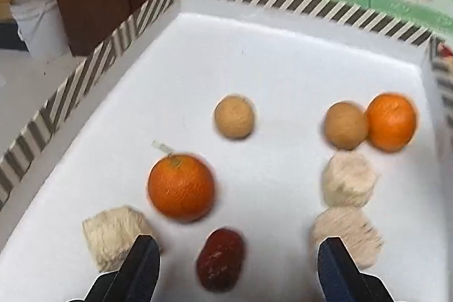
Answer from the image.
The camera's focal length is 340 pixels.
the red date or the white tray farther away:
white tray
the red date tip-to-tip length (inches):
1
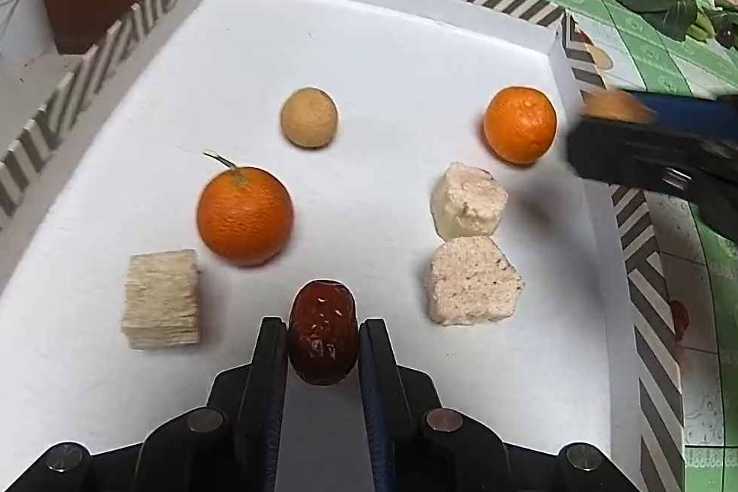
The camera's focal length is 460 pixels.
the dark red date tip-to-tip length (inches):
1
